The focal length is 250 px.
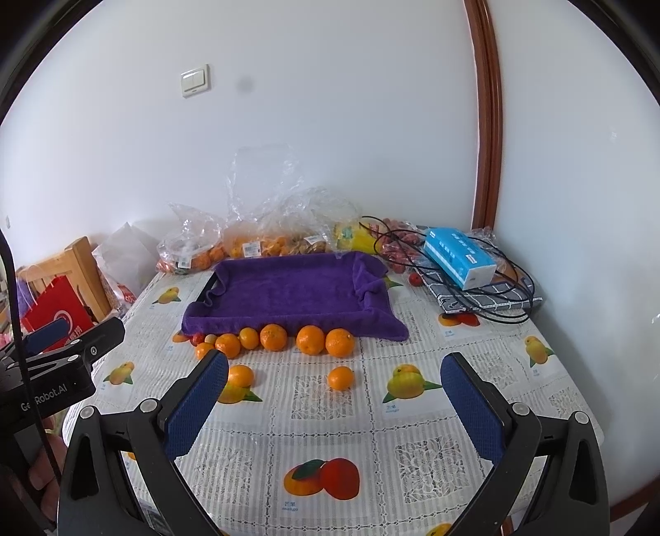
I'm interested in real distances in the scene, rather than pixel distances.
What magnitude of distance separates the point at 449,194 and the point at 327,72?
479 mm

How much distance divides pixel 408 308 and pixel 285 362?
23.3 centimetres

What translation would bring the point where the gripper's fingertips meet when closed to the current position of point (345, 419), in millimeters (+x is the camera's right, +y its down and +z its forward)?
(11, 131, 146)

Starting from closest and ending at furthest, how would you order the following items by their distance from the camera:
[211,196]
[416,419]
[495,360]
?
[416,419]
[495,360]
[211,196]

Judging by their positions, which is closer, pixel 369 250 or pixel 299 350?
pixel 299 350

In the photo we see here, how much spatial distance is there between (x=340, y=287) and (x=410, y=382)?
9.41 inches

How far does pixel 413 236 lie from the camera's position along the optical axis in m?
0.589

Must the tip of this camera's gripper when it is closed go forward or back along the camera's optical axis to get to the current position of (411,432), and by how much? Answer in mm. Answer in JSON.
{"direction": "forward", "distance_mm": 123}

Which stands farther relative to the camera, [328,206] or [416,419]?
[328,206]

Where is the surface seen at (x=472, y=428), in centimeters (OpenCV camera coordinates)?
(5.1, 5.4, 7.2)

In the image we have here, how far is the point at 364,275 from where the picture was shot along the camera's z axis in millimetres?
470

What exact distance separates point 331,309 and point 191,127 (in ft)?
2.038

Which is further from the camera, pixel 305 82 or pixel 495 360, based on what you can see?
pixel 305 82

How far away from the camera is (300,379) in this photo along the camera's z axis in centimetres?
33.5

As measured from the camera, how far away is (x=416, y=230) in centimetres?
62.4

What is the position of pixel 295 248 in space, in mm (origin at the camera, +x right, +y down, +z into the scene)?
(-97, -78, 610)

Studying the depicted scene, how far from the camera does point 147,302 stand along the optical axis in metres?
0.492

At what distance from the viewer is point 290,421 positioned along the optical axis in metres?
0.274

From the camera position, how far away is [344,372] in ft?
1.026

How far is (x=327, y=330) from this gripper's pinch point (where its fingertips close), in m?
0.268

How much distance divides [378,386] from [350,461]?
0.371ft

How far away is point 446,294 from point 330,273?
9.64 inches

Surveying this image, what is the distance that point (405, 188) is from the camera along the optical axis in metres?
0.655

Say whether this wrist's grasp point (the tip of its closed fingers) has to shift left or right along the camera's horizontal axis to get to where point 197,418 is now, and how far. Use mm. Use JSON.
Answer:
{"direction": "left", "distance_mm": 52}

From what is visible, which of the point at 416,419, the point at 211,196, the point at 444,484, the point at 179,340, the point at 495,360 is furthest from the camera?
the point at 211,196

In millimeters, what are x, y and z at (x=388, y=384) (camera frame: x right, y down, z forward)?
(72, 140, 319)

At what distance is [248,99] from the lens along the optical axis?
505 mm
